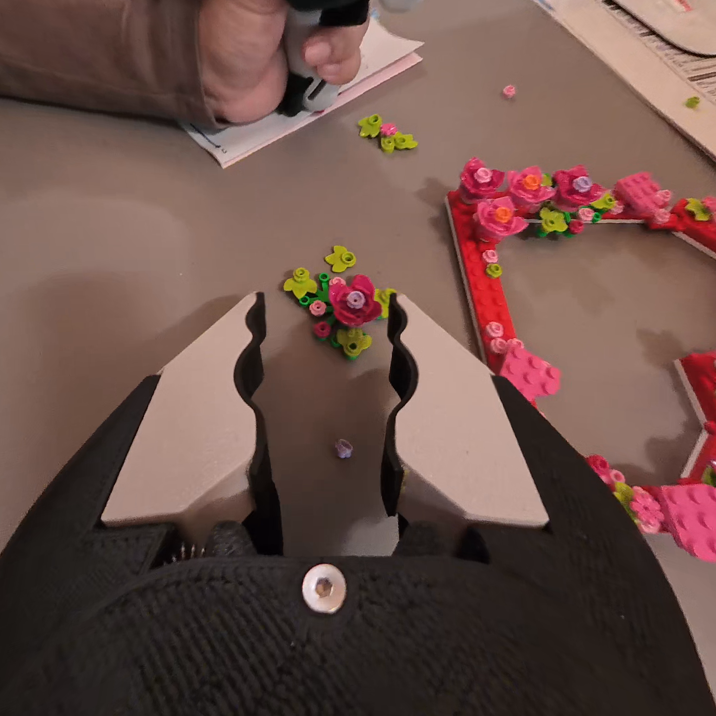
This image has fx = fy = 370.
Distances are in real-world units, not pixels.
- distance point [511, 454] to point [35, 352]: 0.188 m
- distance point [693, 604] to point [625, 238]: 0.172 m
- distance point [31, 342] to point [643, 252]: 0.312 m
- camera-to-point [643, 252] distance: 0.217 m
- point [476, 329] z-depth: 0.182 m
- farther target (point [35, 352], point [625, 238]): Point [625, 238]
